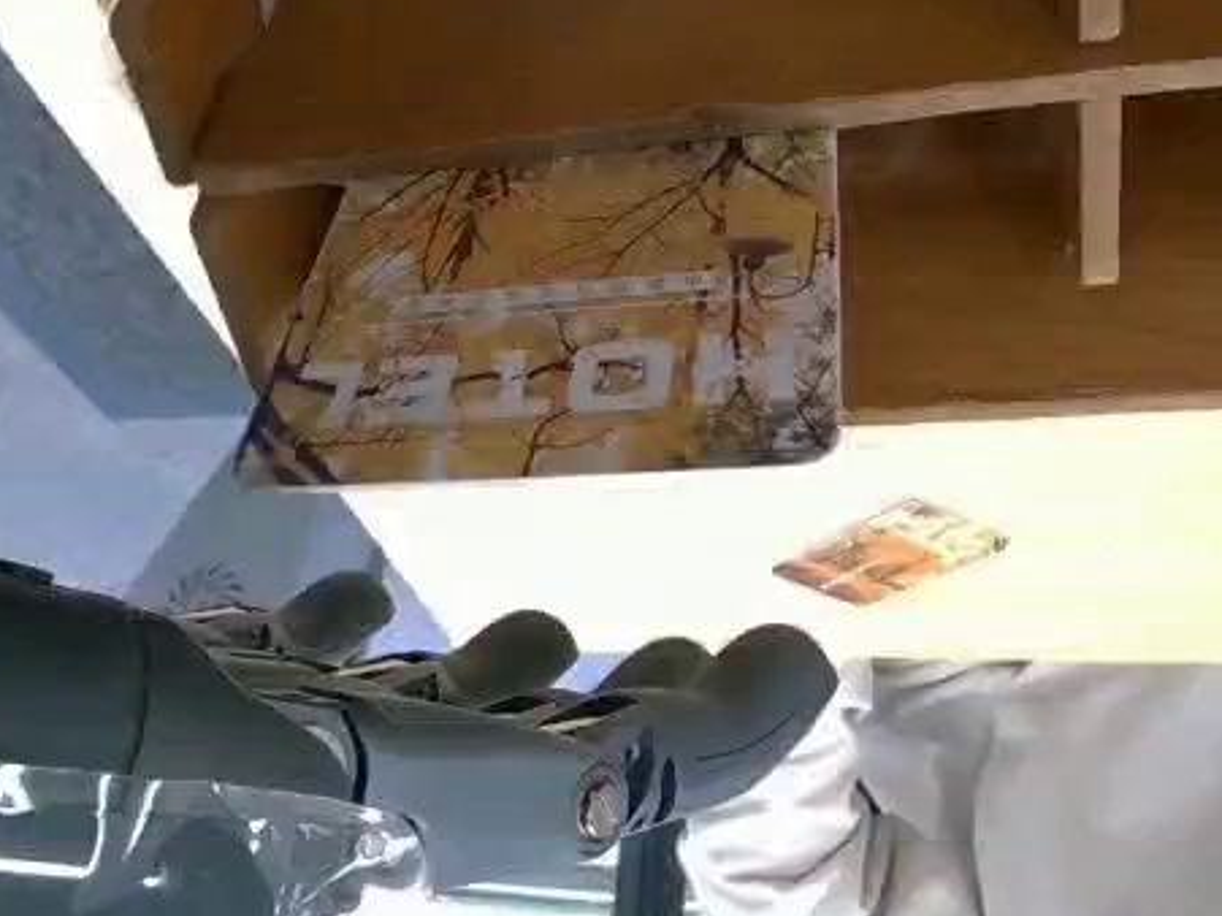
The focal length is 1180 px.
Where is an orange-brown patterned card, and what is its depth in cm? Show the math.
Location: (564, 321)
Edge pixels: (288, 323), (838, 295)
Size in the image = √((838 − 288)² + (323 − 295)²) = 551 px
Actual size ≈ 5.3 cm
Depth = focal length × actual size / size in the image = 1180 × 5.3 / 551 = 11.4 cm
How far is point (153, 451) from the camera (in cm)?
213.7
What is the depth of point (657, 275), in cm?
10.9
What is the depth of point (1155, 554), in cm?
44.0
